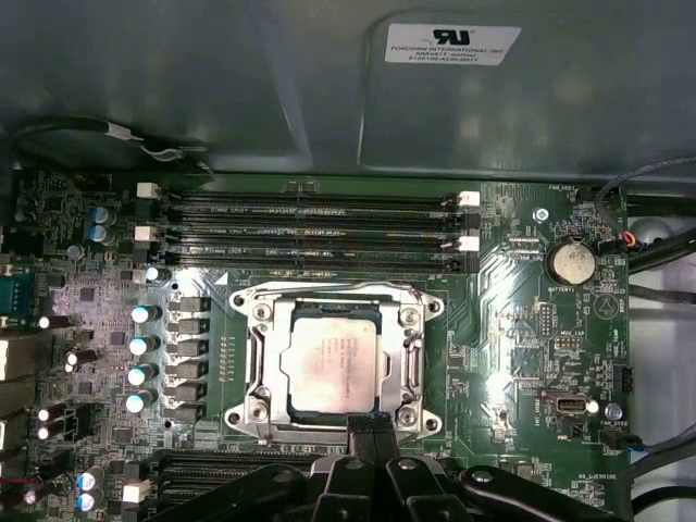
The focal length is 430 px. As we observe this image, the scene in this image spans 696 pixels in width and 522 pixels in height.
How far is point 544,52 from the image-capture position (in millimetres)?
107

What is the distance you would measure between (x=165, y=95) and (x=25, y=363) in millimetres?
139

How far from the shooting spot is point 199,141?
18.2cm

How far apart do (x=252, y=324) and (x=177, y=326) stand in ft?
0.122

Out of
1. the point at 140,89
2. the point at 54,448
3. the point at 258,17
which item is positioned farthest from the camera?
the point at 54,448

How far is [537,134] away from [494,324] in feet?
0.301

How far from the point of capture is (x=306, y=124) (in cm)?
15.8

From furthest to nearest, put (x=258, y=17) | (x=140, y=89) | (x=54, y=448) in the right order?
(x=54, y=448) → (x=140, y=89) → (x=258, y=17)

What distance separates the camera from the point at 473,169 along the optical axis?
20.3 cm

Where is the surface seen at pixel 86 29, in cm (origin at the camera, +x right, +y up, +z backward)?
(-6.5, 5.9, -10.6)

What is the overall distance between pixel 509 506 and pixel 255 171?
0.176 meters

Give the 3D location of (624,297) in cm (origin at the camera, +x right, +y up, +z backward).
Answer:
(13.7, -1.6, -21.0)

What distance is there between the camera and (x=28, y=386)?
0.655ft

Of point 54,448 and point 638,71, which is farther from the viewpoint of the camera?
point 54,448

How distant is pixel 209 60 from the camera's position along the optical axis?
11.8cm

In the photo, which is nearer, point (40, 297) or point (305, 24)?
point (305, 24)

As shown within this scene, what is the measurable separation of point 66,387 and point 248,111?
160mm

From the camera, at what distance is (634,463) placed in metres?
0.185

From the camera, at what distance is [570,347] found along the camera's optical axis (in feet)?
0.682

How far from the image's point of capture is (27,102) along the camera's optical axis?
0.144 m

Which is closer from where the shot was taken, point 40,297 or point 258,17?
point 258,17

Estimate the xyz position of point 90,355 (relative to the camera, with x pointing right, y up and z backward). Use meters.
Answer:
(-0.121, -0.043, -0.203)

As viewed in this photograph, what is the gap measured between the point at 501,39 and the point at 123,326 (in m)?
0.198
